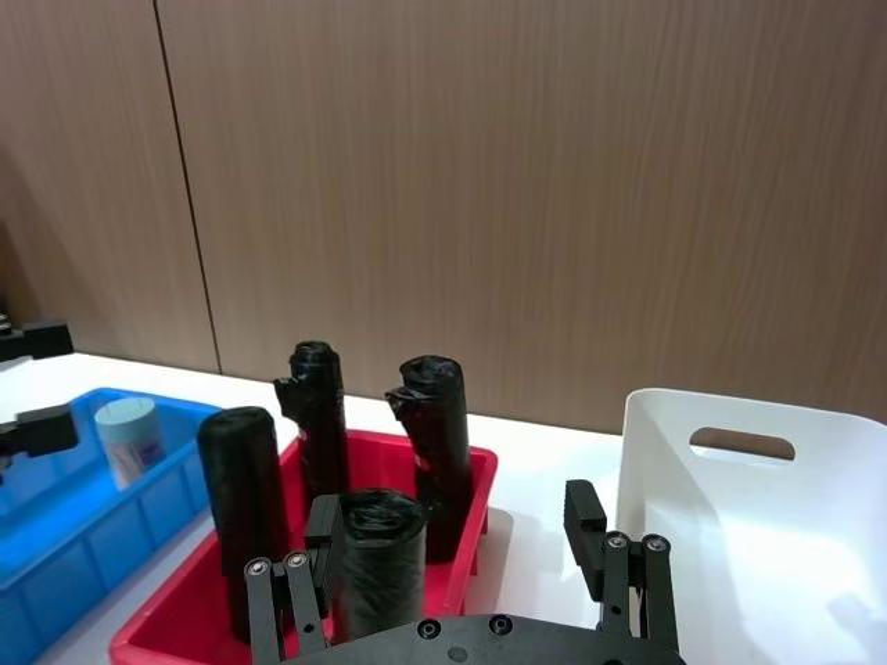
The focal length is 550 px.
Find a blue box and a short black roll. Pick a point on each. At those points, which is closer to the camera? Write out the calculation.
Blue box: pixel (75, 534), depth: about 36.5 cm
Short black roll: pixel (236, 439), depth: about 30.9 cm
Comparison: 30.9 < 36.5
Closer to the camera: short black roll
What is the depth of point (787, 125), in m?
0.460
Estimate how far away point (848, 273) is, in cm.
48.5
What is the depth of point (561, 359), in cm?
59.8
